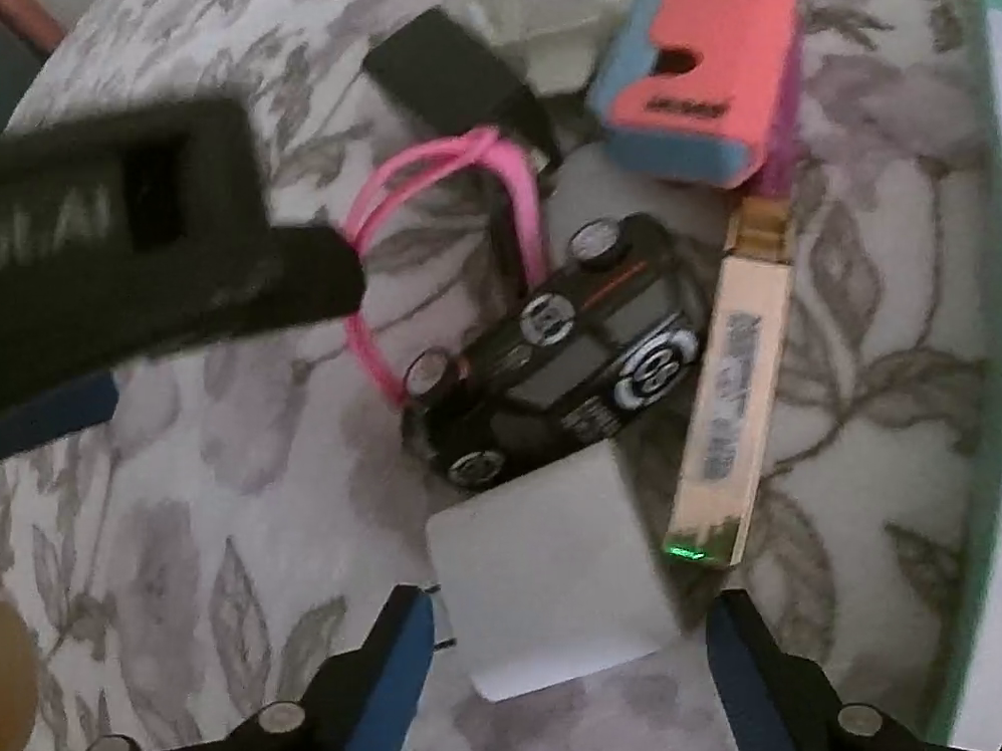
Q1. Does the black toy car have a width larger than 0.019 meters? Reply YES or NO.
A1. YES

Q2. I want the one farther from the camera, the white charger block located at [554, 583] or the black box. Reply in plain English.
A2. It's the black box.

Q3. In the real world, how long is the black toy car? Reply in plain English.
A3. 0.065 meters or so.

Q4. Say how far the black toy car located at [554, 362] is from the blue-and-coral puzzle block located at [695, 71]. Reply in plain English.
A4. Roughly 0.070 meters.

Q5. Distance of the green light from the lens? Reply in plain English.
A5. 0.115 meters, roughly.

